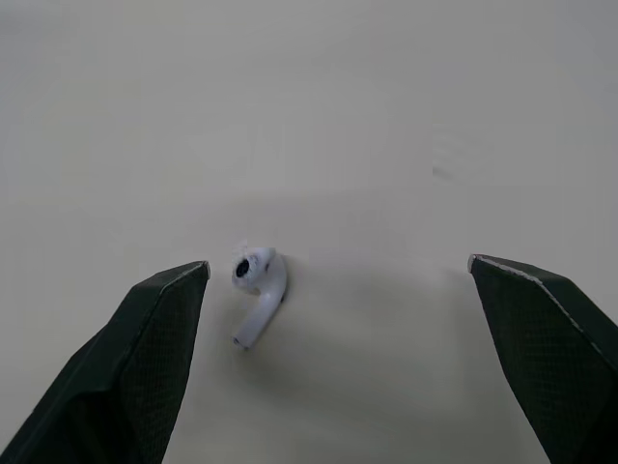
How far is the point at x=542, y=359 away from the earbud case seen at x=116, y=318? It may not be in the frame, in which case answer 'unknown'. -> unknown
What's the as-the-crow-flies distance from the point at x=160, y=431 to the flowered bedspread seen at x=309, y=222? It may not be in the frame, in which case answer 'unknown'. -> unknown
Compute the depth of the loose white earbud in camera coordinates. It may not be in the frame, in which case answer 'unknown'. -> Around 118 millimeters.
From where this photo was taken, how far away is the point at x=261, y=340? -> Around 116 millimeters.
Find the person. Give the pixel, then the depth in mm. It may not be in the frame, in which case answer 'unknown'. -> unknown
